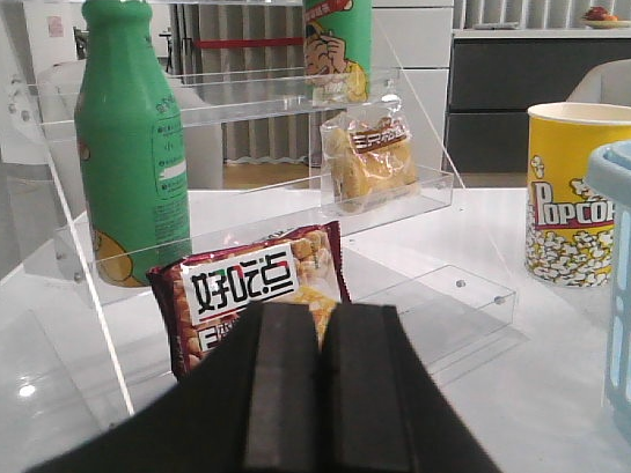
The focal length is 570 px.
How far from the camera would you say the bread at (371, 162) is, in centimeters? Around 49.1 centimeters.
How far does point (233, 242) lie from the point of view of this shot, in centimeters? It's 40.1 centimeters away.
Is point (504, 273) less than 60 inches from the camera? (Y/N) Y
